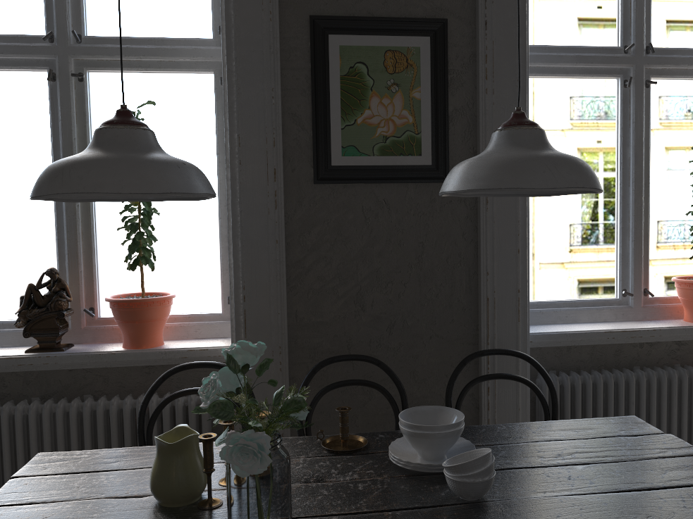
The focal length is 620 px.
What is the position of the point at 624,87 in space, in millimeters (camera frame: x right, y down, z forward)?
(1292, -798, 2838)

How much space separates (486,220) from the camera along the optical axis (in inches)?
94.0

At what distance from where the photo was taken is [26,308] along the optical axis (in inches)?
99.0

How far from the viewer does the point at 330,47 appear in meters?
2.32

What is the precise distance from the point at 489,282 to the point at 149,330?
4.45 feet

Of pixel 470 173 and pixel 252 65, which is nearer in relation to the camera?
pixel 470 173

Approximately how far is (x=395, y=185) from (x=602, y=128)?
4964 millimetres

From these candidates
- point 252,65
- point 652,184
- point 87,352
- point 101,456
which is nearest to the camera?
point 101,456

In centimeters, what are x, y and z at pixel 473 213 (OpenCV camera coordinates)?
(50, -18, 241)

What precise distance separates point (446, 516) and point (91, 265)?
192cm

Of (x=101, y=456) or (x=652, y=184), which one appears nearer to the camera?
(x=101, y=456)

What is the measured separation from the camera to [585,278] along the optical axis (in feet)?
21.6

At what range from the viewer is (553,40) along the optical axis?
6.41 metres

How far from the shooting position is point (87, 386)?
2543 mm

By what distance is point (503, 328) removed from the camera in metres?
2.42

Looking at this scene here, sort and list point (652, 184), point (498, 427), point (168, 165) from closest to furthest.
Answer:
point (168, 165) < point (498, 427) < point (652, 184)

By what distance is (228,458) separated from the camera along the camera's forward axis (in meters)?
1.19

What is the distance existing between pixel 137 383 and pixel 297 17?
5.12 ft

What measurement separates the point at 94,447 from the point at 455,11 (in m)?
2.21

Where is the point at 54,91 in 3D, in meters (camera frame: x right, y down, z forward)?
(-1.20, -0.69, 2.64)

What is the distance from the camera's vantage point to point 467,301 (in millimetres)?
2431

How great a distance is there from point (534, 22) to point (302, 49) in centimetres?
487

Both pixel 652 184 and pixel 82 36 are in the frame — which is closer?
pixel 82 36
